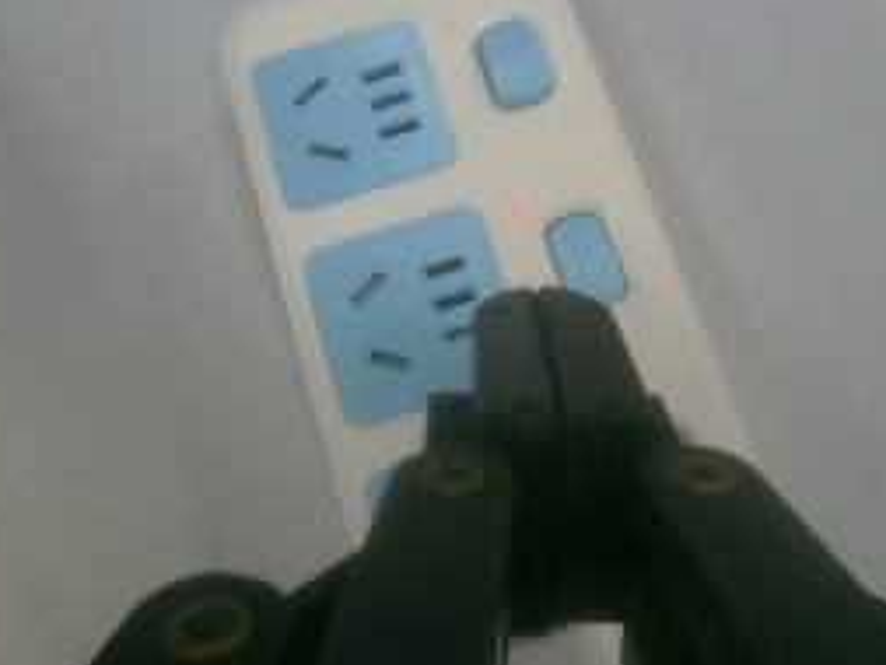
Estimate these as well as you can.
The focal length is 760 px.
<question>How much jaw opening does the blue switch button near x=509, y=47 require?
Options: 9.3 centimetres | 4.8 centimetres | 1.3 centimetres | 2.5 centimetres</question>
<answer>1.3 centimetres</answer>
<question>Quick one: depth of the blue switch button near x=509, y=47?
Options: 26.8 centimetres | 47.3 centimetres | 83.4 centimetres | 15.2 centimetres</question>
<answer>15.2 centimetres</answer>
